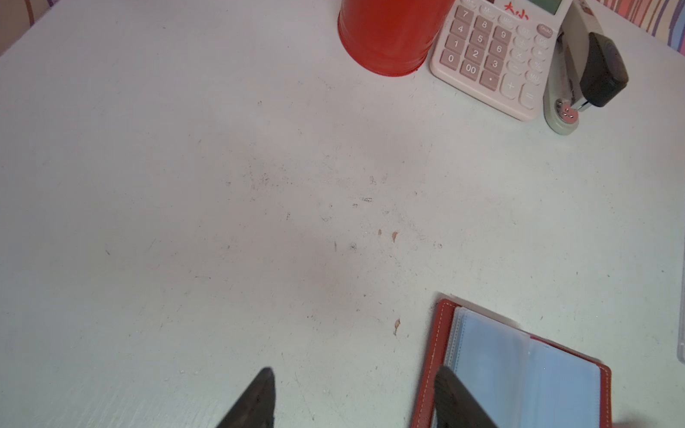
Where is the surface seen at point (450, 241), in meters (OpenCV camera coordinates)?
(0.091, 0.022, 0.237)

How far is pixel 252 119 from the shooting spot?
237 mm

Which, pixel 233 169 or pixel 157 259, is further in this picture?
pixel 233 169

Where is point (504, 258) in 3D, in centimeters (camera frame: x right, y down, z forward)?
(13.9, 3.6, 24.2)

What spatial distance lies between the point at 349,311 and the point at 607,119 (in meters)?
0.353

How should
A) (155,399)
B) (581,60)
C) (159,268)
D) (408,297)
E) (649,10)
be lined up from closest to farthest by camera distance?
(155,399) < (159,268) < (408,297) < (581,60) < (649,10)

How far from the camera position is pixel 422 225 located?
23.7 cm

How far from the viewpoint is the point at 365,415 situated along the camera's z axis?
0.190 metres

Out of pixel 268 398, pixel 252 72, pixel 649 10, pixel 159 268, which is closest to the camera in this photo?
pixel 268 398

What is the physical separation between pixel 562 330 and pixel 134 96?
1.251ft

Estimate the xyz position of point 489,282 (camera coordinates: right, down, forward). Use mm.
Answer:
(122, 53, 233)

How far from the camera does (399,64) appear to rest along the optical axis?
10.29 inches

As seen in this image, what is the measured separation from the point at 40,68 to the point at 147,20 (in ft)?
0.266

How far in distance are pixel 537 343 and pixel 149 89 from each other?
0.350m

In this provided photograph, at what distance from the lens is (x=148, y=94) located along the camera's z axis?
0.228 m

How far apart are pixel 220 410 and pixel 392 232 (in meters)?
0.160

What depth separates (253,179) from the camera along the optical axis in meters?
0.223

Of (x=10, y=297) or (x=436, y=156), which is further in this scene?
(x=436, y=156)

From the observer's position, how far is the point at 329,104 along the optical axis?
0.253 metres

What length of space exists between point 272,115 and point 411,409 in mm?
232

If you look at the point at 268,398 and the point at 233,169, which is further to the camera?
the point at 233,169

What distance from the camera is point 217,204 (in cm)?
21.3

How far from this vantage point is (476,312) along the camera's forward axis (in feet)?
0.704
